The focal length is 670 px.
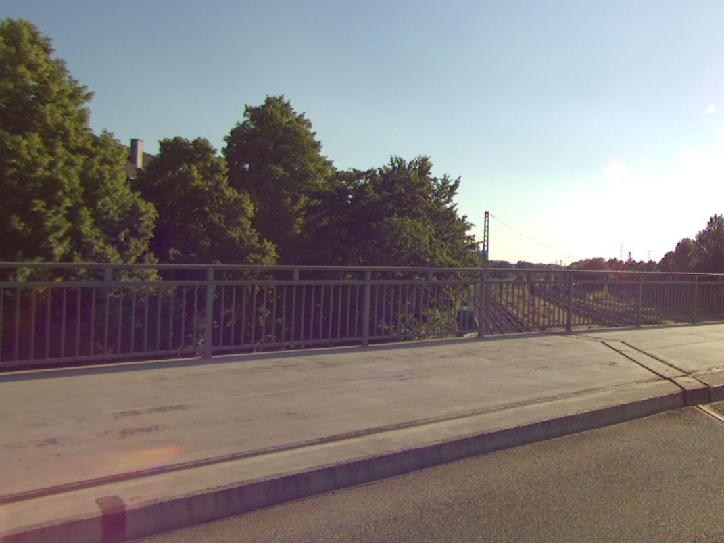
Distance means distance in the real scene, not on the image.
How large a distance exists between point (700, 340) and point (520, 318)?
3.16 metres

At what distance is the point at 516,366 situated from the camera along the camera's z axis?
329 inches

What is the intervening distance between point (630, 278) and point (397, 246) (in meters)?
20.6

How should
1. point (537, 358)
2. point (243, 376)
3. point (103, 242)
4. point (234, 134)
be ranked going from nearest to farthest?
point (243, 376)
point (537, 358)
point (103, 242)
point (234, 134)

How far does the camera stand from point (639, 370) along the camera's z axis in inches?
318

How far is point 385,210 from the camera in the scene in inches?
1381

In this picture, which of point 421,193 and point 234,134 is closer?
point 421,193

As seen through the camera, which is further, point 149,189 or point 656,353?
point 149,189

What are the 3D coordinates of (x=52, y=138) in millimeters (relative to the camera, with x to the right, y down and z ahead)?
(-12391, -5175, 29115)

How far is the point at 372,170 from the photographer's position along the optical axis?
38134 millimetres

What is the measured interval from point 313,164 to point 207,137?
1157 centimetres

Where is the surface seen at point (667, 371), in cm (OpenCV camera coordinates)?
(380, 120, 795)

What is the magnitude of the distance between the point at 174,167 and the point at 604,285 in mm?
30707

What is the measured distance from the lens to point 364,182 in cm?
3624

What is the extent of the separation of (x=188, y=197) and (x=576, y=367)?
104 feet

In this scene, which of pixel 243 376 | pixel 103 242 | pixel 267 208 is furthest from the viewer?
pixel 267 208

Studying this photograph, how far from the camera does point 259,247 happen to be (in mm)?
39876

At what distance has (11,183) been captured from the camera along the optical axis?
28.8 metres

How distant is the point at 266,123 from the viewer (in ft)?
159

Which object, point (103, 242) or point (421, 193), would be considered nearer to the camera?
point (103, 242)

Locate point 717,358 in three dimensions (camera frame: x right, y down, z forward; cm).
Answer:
(511, 121, 910)

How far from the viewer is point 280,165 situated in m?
47.9

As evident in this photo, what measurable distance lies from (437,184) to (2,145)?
20877mm
